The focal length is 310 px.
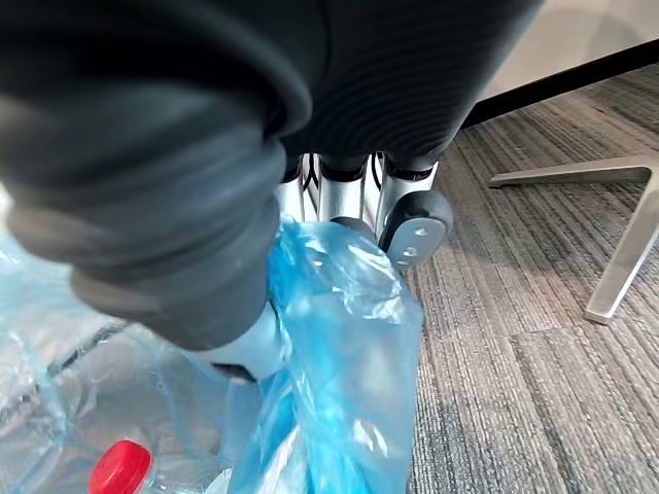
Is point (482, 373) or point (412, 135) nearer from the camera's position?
point (412, 135)

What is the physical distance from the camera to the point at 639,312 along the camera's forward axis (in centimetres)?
31.4

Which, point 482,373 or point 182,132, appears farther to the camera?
point 482,373

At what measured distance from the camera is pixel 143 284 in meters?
0.055

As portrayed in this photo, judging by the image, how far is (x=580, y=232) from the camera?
41.5 cm

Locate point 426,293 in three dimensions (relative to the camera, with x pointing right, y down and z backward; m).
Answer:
(0.156, 0.048, -0.453)

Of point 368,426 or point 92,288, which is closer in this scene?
point 92,288

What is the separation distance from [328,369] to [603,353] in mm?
355

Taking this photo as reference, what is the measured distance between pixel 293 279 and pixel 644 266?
0.446 metres

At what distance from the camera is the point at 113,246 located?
0.161 ft

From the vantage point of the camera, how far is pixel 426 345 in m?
0.393

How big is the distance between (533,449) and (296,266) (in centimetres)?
31.4

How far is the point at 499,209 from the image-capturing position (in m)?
0.513

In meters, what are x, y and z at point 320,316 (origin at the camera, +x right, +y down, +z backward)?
(0.000, 0.017, -0.097)

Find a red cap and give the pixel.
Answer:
(120, 467)

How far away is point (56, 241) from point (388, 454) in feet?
0.298

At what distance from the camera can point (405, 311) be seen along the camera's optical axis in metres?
0.101

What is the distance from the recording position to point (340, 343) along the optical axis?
0.310 feet
